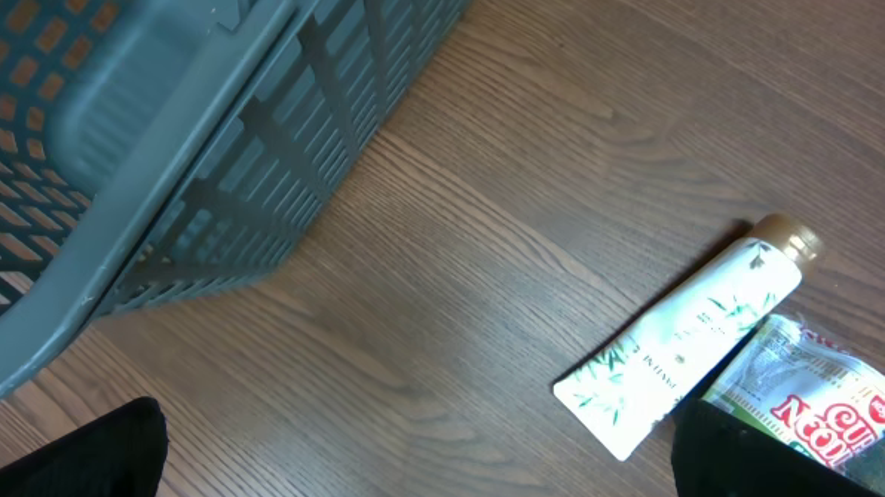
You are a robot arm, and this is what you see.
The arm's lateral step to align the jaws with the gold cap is 26.9 centimetres to the right.
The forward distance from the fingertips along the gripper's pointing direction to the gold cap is 25.0 centimetres.
